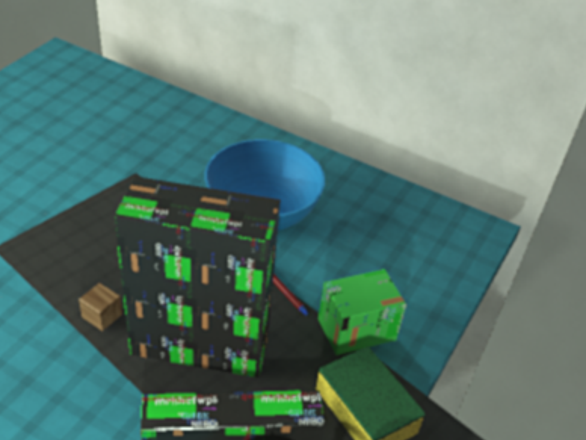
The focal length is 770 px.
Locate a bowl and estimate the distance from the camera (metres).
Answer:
(269, 176), 1.117 metres

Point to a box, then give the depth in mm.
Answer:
(231, 419), 789 mm

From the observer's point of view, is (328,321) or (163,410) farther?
(328,321)

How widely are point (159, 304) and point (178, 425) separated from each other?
128 mm

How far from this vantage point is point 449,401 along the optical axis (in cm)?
160.6

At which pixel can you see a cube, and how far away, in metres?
(100, 306), 0.891 metres

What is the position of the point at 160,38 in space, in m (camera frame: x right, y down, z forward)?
(-0.243, -0.331, 1.437)

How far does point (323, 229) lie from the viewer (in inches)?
42.19

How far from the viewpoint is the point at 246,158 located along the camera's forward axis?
3.632ft

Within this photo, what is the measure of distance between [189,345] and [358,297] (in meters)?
0.201

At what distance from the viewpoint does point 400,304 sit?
88.5 cm

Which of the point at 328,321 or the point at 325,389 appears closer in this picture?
the point at 325,389

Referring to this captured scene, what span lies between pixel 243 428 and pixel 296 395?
0.069m

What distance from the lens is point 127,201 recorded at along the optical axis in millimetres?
755

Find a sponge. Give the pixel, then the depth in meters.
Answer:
(369, 401), 0.818 meters

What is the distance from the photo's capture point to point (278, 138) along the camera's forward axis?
1.216 metres

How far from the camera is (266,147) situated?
1106 mm

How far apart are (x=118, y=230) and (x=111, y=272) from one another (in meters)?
0.241

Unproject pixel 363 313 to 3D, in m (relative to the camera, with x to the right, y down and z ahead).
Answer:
(0.079, 0.106, 0.871)

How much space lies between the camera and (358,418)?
0.802 metres
